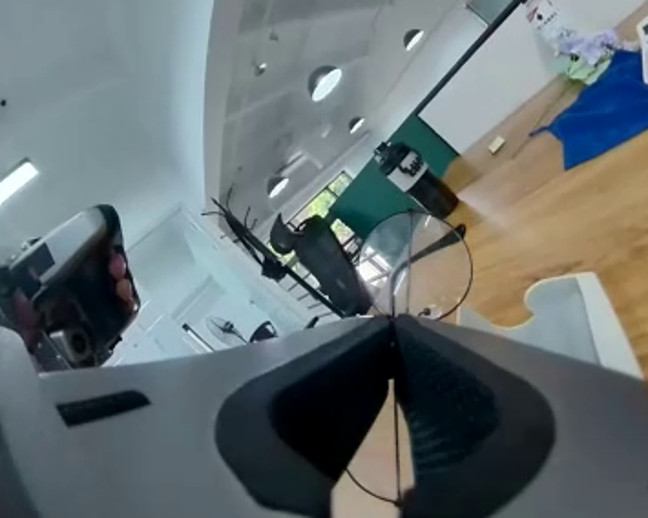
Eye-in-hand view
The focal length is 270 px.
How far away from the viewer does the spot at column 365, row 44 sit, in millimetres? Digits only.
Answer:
4283
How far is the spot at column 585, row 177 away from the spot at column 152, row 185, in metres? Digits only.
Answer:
3.754
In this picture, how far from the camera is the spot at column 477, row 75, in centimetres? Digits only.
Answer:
56.7
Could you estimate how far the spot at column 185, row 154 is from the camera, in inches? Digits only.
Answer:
96.5
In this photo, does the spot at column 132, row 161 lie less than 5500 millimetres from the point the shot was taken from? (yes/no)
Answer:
Yes.
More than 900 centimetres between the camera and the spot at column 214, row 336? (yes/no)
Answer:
No.
